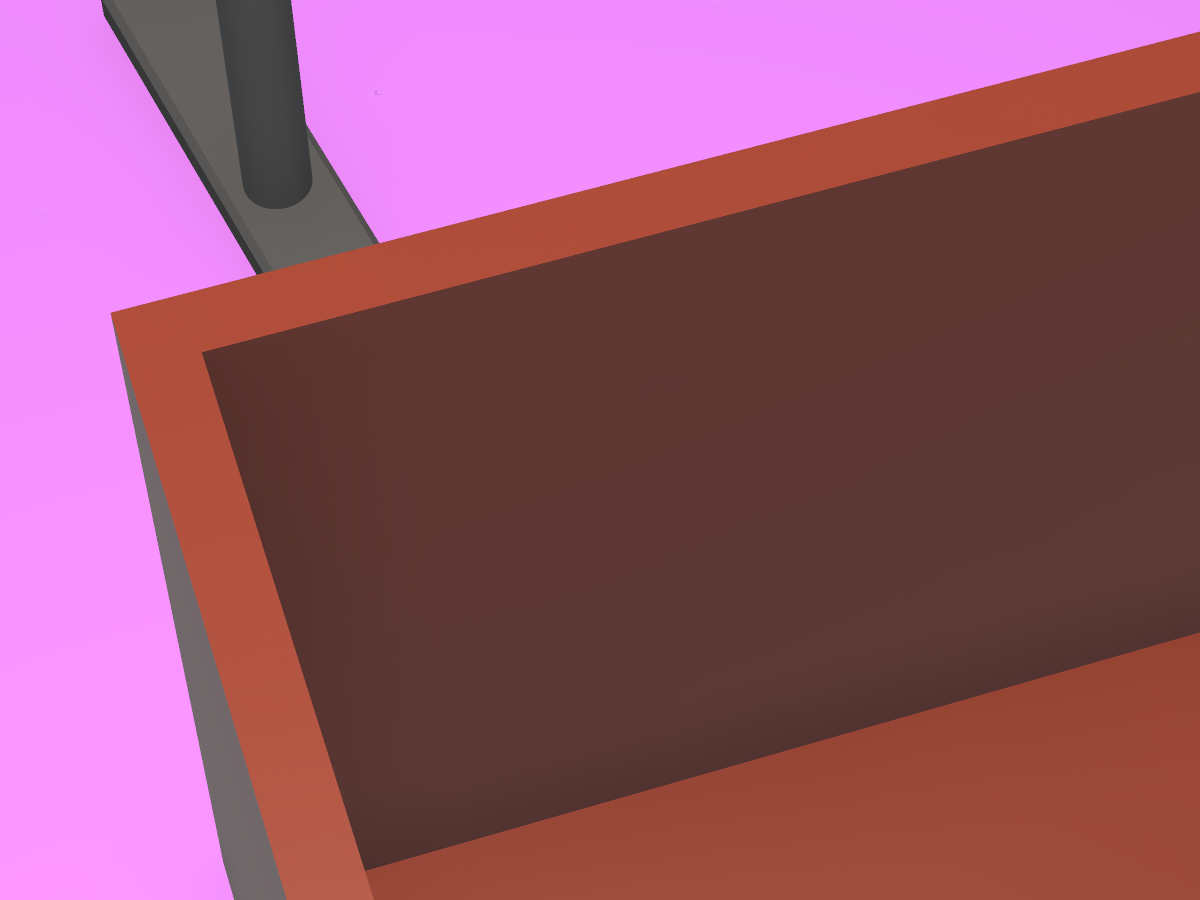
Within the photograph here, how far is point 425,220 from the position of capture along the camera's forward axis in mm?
963

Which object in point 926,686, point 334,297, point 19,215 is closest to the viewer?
point 334,297

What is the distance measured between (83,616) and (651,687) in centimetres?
15.4

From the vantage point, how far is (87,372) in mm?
938

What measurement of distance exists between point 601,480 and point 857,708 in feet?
0.464

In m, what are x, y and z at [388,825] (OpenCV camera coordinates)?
(-0.048, 0.085, 0.843)

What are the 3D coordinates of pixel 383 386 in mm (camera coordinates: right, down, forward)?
(-41, -12, 700)

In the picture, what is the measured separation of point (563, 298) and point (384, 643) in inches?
4.47

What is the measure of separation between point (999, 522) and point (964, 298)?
0.302 ft

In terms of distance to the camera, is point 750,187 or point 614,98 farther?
point 614,98

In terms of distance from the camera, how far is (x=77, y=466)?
0.922 metres

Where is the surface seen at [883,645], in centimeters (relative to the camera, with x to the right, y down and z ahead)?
(6.4, 4.4, 84.6)

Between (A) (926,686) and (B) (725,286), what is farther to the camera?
(A) (926,686)

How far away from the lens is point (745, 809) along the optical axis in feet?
2.838

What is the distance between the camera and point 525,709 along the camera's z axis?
32.22 inches

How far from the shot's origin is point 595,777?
85.5cm

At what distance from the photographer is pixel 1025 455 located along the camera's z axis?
0.795 m

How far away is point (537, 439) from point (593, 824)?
16.0cm

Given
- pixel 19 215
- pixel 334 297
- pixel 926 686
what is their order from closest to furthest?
pixel 334 297
pixel 926 686
pixel 19 215

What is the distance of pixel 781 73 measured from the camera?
3.245 ft

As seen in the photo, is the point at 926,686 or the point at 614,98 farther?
the point at 614,98

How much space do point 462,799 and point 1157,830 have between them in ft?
0.530

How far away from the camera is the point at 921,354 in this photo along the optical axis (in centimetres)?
74.9
